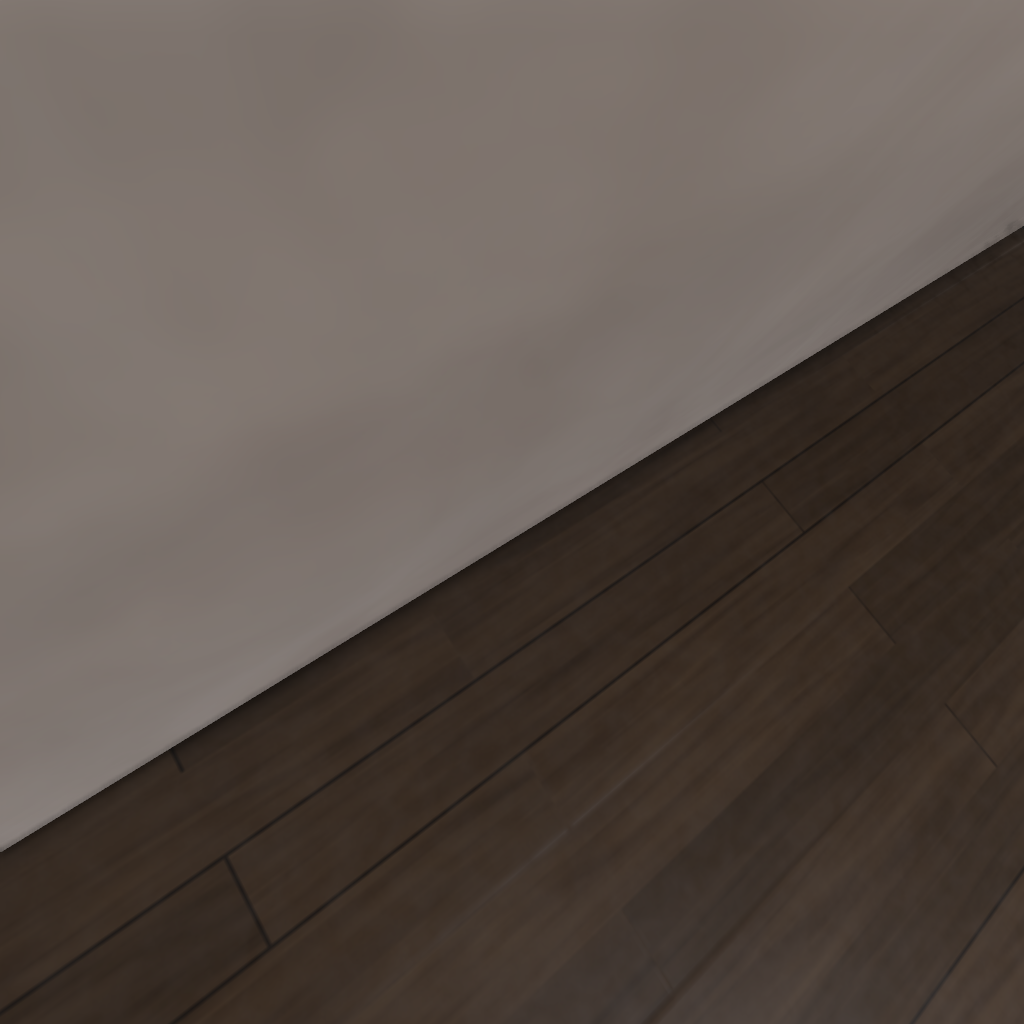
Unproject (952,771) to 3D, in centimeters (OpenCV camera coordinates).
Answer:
(84.0, 49.5, 110.1)

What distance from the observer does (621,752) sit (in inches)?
39.50

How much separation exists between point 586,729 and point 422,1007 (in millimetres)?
456

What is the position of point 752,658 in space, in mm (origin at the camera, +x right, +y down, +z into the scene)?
(462, 282, 1110)

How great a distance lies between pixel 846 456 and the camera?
133.2 cm

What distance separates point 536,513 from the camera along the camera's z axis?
1.03 meters

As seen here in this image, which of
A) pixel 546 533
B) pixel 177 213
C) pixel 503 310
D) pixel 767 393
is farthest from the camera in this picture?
pixel 767 393

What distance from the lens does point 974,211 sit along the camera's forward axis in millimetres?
1079

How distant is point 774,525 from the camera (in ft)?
4.03

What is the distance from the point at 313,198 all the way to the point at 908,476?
1.50m

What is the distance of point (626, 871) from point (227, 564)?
835 mm

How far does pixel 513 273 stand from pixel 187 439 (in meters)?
0.20

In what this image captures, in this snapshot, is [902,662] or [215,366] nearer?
[215,366]

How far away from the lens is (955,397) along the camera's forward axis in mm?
1466

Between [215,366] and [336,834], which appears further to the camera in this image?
[336,834]

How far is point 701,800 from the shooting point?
1.00 meters

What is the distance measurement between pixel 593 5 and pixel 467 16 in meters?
0.06

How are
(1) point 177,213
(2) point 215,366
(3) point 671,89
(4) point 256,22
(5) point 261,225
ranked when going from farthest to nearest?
(3) point 671,89
(2) point 215,366
(5) point 261,225
(1) point 177,213
(4) point 256,22

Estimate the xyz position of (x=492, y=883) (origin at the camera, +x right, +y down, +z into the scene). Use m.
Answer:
(-0.030, 0.577, 0.897)

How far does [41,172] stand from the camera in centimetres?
16.3

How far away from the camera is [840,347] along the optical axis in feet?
4.78

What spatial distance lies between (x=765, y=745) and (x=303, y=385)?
1059 millimetres

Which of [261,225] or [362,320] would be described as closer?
[261,225]
